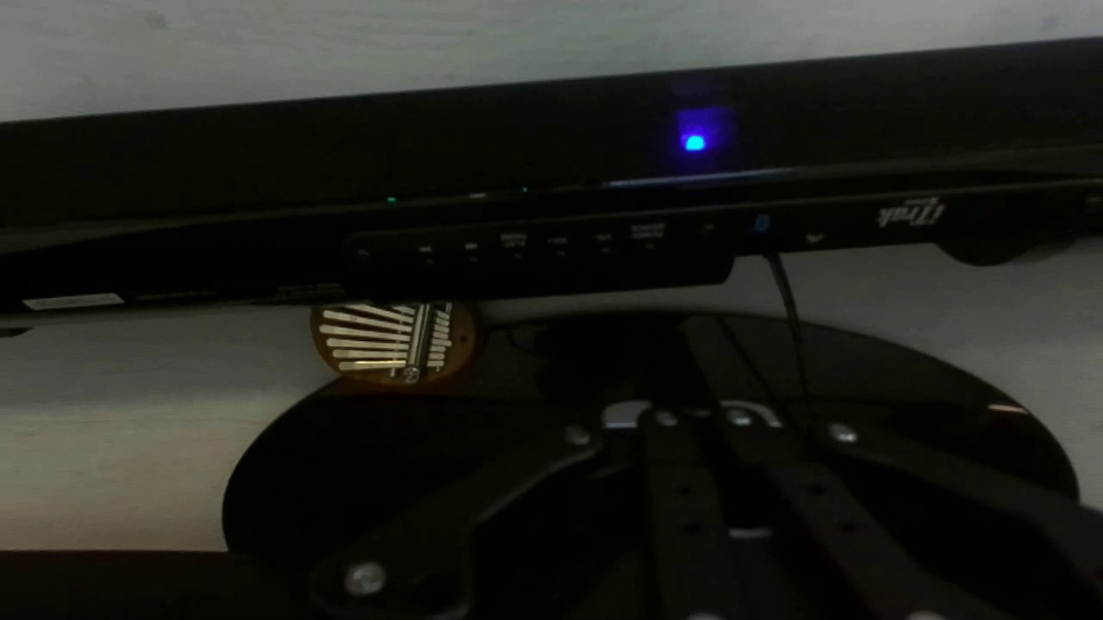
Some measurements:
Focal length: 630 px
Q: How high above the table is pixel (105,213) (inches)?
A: Around 3.2 in.
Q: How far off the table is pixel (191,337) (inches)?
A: Around 0.0 in.
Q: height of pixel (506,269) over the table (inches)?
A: Around 3.2 in.
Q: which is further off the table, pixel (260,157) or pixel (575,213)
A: Pixel (575,213).
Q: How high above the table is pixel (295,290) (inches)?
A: Around 3.0 in.
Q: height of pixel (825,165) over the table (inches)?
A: Around 3.3 in.
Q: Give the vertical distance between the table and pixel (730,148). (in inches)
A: Around 3.0 in.
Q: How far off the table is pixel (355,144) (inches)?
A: Around 2.4 in.
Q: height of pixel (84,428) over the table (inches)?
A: Around 0.0 in.
